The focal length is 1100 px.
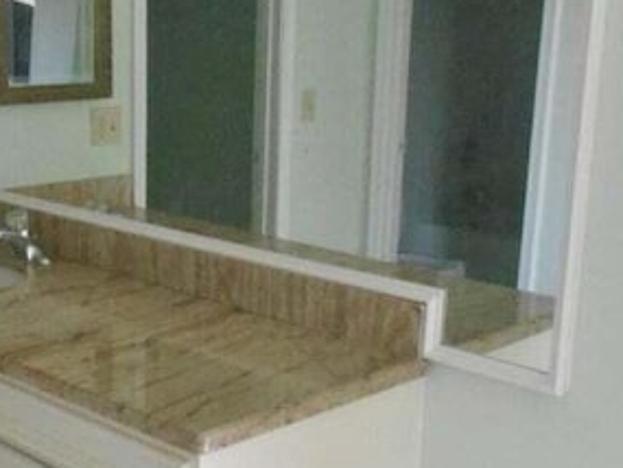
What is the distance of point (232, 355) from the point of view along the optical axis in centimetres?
189

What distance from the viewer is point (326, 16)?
2.02 metres

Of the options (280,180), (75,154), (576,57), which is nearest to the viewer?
(576,57)

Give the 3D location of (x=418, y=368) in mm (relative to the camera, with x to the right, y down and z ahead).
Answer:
(181, 230, 1897)

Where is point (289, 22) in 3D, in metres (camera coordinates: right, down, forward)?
(-0.04, -0.40, 2.09)

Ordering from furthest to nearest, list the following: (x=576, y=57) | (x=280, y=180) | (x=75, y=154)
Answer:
(x=75, y=154)
(x=280, y=180)
(x=576, y=57)

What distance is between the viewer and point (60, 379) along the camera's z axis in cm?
175

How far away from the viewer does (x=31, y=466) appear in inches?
72.1

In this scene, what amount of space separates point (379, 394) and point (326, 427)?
140 mm

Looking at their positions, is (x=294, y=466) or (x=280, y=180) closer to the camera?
(x=294, y=466)

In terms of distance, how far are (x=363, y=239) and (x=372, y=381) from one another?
0.31m

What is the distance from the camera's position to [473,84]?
6.08 feet

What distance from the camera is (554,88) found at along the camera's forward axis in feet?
5.68

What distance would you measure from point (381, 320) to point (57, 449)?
0.60 meters

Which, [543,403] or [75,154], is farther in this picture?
[75,154]

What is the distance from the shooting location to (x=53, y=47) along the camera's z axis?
2623 millimetres

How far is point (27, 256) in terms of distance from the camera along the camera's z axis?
2513 millimetres

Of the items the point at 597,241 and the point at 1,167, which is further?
the point at 1,167

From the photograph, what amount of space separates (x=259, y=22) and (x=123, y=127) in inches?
19.4

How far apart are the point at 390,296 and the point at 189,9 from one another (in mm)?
786

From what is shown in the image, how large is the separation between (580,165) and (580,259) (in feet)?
0.47

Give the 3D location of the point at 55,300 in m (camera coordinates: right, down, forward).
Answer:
(-0.53, 0.14, 2.22)

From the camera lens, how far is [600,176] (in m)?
1.69
